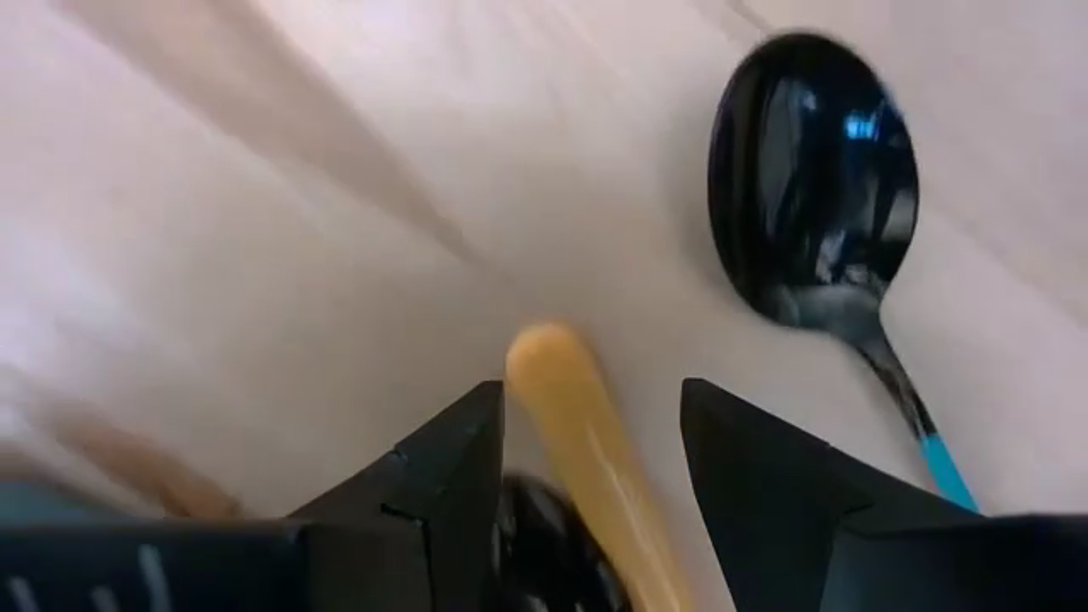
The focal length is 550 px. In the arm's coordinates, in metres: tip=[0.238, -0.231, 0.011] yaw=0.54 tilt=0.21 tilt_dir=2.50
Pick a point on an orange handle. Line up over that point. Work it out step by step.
Orange handle: at (578, 449)
Spot straight below the gripper: (598, 379)
Gap right in the image ≈ -0.004 m
Gap up in the image ≈ -0.017 m
Image right, in the arm's axes = (cos(yaw), sin(yaw)) = (cos(0.54), sin(0.54)) = (0.858, 0.514)
Image up, in the arm's axes = (-sin(yaw), cos(yaw)) = (-0.514, 0.858)
Move = gap right × image right + gap up × image up = -0.004 × (0.858, 0.514) + (-0.017) × (-0.514, 0.858) = (0.005, -0.017) m
Goal = tip + move = (0.238, -0.231) + (0.005, -0.017) = (0.243, -0.248) m
Distance to move = √(0.005² + (-0.017)²) = 0.018 m
Lined up before the move (within 0.02 m)? 0.018 < 0.02, so yes
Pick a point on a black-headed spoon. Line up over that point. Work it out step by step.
Black-headed spoon: at (816, 189)
Spot straight below the gripper: (598, 379)
Gap right in the image ≈ 0.040 m
Gap up in the image ≈ 0.041 m
Image right, in the arm's axes = (cos(yaw), sin(yaw)) = (cos(0.54), sin(0.54)) = (0.858, 0.514)
Image up, in the arm's axes = (-sin(yaw), cos(yaw)) = (-0.514, 0.858)
Move = gap right × image right + gap up × image up = 0.040 × (0.858, 0.514) + 0.041 × (-0.514, 0.858) = (0.013, 0.056) m
Goal = tip + move = (0.238, -0.231) + (0.013, 0.056) = (0.251, -0.175) m
Distance to move = √(0.013² + 0.056²) = 0.057 m
Lined up before the move (within 0.02 m)? 0.057 ≥ 0.02, so no
